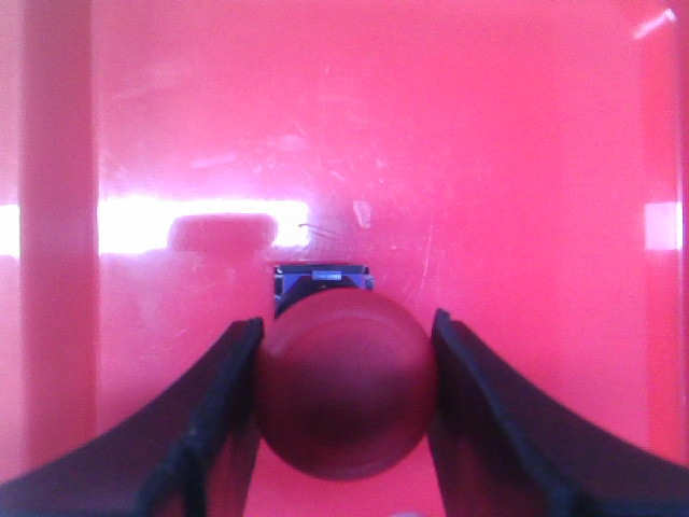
Question: please estimate depth for the point at 591,387
Tell me briefly.
Answer: About 0.202 m from the camera.

Question: What's the depth to the point at 377,57? Answer in a sentence.
Answer: It's 0.189 m away.

Question: What's the distance to the point at 57,478 from the camera position? Answer in a sentence.
Answer: I'd say 0.065 m.

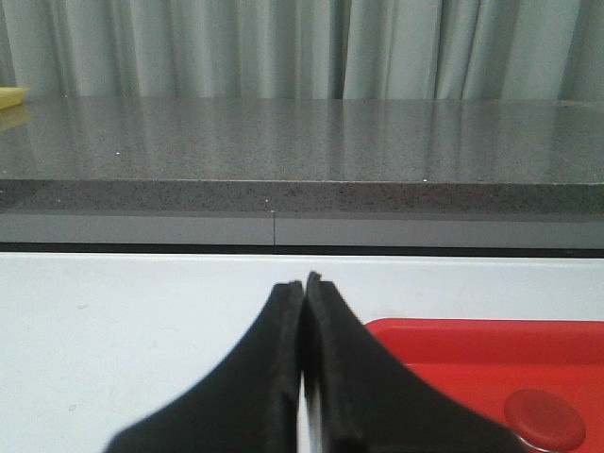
Question: please estimate depth for the point at 375,406
Tell me briefly.
Answer: About 0.067 m from the camera.

Question: What's the depth to the point at 405,77? Answer in a sentence.
Answer: It's 1.111 m away.

Question: What's the distance to the point at 372,42 from the camera position? Answer in a sentence.
Answer: I'd say 1.105 m.

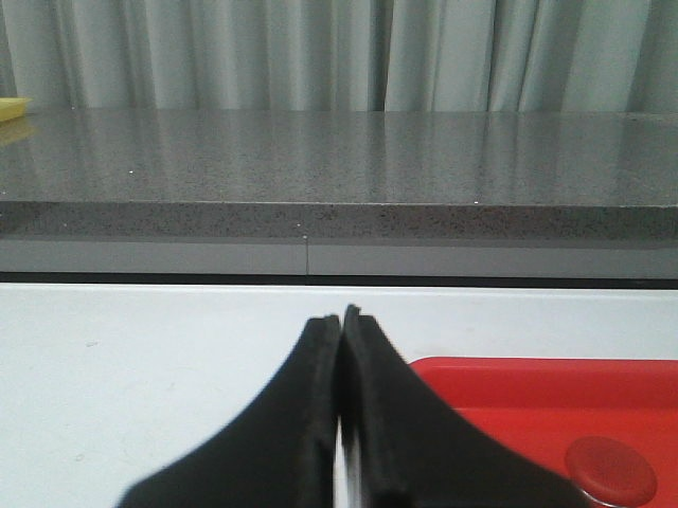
Question: please estimate depth for the point at 639,375
Tell me briefly.
Answer: About 0.381 m from the camera.

Question: What's the depth to the point at 363,346? Answer in a sentence.
Answer: It's 0.103 m away.

Question: What's the distance to the point at 264,215 from the camera position? Answer in a sentence.
Answer: I'd say 0.542 m.

